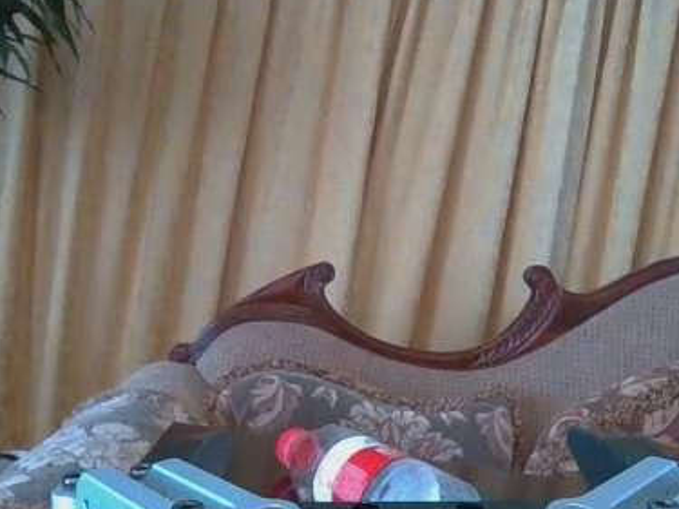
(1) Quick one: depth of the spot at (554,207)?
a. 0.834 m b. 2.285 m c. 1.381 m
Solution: b
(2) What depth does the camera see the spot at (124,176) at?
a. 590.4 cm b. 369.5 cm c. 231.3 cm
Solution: c
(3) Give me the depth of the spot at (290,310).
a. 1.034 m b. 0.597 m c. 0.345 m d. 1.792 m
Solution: d
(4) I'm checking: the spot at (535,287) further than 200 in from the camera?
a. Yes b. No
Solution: b
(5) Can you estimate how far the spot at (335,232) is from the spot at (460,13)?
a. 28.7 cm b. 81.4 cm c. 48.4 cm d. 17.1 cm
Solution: b
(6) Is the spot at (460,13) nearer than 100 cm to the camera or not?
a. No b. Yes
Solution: a
